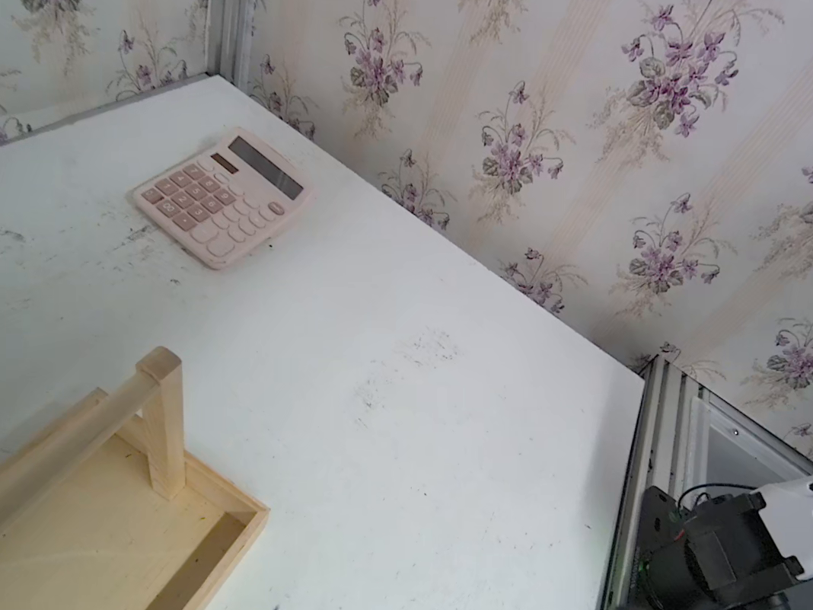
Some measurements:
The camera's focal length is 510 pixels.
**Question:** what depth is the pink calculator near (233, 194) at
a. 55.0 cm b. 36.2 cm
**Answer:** a

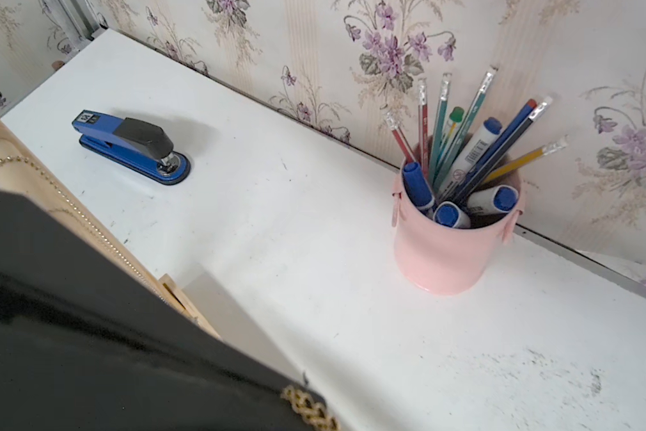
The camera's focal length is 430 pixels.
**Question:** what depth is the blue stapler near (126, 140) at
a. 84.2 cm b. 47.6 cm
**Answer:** b

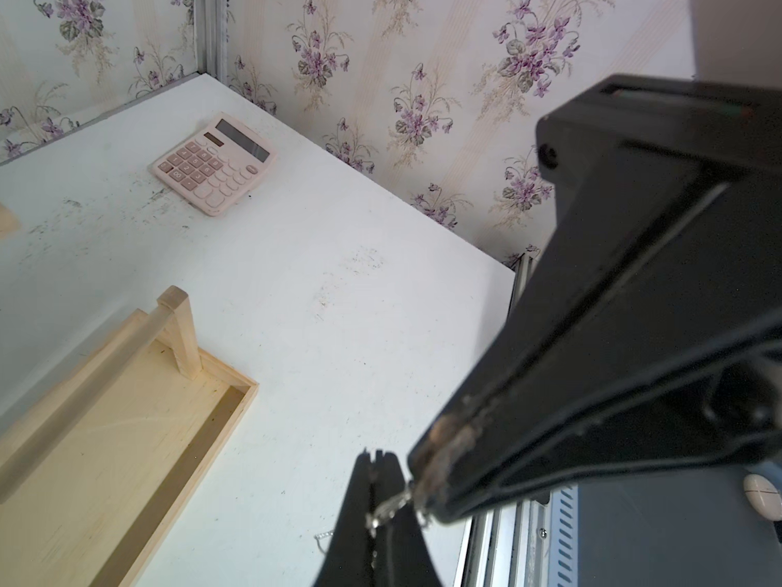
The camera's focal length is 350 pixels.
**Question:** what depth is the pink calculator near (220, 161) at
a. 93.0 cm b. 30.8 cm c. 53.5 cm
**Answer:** c

